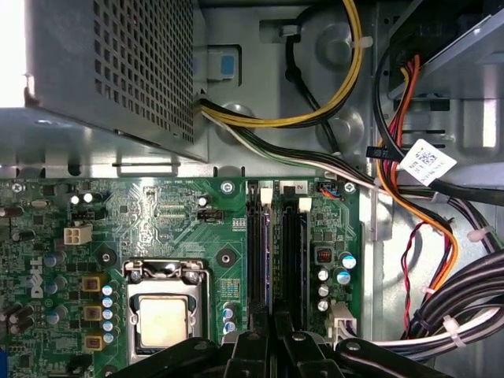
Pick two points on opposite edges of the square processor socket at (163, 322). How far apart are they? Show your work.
Actual size ≈ 3.0 cm
Opposite edges: (138, 322), (187, 322)
Apparent size = 187 − 138 = 49 px
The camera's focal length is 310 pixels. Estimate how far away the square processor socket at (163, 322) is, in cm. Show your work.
Depth = focal length × actual size / apparent size = 310 × 3.0 / 49 = 19.0 cm
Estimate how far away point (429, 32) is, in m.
0.123
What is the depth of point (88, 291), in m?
0.192
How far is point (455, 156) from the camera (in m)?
0.187
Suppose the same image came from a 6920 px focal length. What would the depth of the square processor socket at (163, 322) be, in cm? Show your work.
Depth = focal length × actual size / apparent size = 6920 × 3.0 / 49 = 423.7 cm
